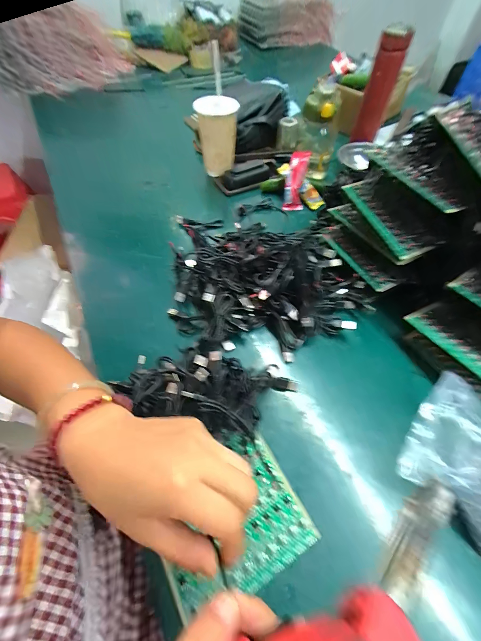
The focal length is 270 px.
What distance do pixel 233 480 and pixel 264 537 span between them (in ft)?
0.498

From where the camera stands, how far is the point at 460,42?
68.28 inches

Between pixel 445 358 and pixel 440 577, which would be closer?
pixel 440 577

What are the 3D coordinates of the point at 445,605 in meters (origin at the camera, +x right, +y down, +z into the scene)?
(0.192, 0.267, 0.256)

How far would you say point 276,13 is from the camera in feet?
3.666

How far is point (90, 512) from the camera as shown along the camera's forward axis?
317mm

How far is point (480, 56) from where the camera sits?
1.341m

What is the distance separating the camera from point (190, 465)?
0.171 meters

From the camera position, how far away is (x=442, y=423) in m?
0.297

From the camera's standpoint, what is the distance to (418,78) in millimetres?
1823

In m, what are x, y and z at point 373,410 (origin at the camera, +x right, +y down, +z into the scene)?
(0.171, 0.117, 0.353)

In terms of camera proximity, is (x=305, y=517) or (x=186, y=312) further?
(x=186, y=312)

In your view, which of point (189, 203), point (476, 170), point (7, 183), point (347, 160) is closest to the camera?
point (476, 170)

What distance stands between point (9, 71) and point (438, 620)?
1.421 m

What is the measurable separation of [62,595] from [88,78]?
1.267 meters

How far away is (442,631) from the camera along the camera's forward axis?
245mm

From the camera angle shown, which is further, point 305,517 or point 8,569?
point 305,517

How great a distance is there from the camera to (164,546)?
17.1 cm

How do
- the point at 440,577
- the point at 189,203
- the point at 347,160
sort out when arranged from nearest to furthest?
the point at 440,577 < the point at 347,160 < the point at 189,203

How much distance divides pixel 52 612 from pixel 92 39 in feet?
4.171

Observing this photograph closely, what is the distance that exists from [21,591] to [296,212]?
65.6 centimetres

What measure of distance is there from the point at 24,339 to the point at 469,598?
506mm

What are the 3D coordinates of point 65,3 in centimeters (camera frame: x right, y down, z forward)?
(-46.9, -85.3, 73.6)
